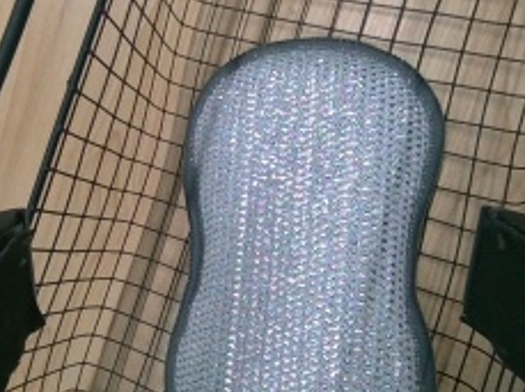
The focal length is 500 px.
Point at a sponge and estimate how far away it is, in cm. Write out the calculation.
Position in the image: (310, 260)
Edges: (191, 254), (415, 262)
Span in the image = sqrt((415 - 191)^2 + (262 - 254)^2) = 224 px
Real span ≈ 8.3 cm
Distance from the camera = focal length * real span / span in the image = 500 * 8.3 / 224 = 18.5 cm
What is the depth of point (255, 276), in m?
0.188
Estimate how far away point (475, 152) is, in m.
0.184
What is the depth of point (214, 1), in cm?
22.8
